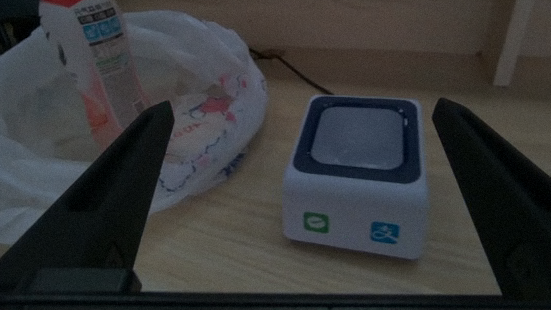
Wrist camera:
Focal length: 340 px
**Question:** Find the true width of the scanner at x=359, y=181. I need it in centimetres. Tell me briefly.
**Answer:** Just about 8.9 centimeters.

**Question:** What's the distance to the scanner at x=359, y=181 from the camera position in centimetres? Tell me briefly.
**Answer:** Approximately 21.4 centimeters.

